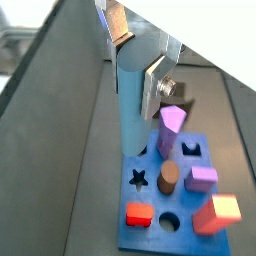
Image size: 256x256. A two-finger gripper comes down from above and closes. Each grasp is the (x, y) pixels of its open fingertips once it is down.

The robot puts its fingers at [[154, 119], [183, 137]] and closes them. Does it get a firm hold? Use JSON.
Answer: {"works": true}

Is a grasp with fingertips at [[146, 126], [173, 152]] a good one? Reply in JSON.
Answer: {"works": false, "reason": "slips"}

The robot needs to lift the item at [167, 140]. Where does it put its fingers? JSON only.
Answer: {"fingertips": [[153, 120], [184, 134]]}

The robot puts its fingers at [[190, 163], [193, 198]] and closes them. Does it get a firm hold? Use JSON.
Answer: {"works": true}

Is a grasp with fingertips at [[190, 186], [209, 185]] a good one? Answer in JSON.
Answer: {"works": false, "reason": "too_narrow"}

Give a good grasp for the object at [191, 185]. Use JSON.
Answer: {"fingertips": [[180, 180], [218, 183]]}

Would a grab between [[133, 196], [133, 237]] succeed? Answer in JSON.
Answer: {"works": true}

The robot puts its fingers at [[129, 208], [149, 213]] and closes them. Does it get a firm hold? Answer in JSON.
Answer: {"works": false, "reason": "too_narrow"}

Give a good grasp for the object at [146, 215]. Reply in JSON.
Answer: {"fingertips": [[138, 202], [138, 230]]}

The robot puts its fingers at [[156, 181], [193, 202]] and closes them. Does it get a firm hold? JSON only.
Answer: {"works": false, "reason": "blocked"}

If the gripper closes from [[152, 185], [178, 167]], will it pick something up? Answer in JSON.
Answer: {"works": false, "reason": "blocked"}

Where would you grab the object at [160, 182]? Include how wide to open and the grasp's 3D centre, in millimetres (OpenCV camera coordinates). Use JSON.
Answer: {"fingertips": [[155, 170], [179, 188]], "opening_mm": 62, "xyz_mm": [98, 87, 361]}

